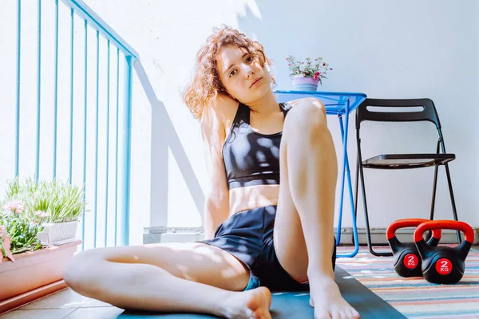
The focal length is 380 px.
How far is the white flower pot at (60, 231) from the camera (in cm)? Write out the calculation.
Opposite edges: (37, 235), (76, 232)
Real span ~ 13.4 cm
Apparent span = sqrt((76 - 37)**2 + (235 - 232)**2) = 39 px
Depth = focal length * real span / apparent span = 380 * 13.4 / 39 = 130.6 cm
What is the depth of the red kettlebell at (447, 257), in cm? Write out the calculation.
Opposite edges: (444, 220), (444, 284)
Real span ~ 23.6 cm
Apparent span = 284 - 220 = 64 px
Depth = focal length * real span / apparent span = 380 * 23.6 / 64 = 140.1 cm
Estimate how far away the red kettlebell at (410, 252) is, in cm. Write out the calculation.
Opposite edges: (413, 218), (413, 277)
Real span ~ 23.5 cm
Apparent span = 277 - 218 = 59 px
Depth = focal length * real span / apparent span = 380 * 23.5 / 59 = 151.4 cm
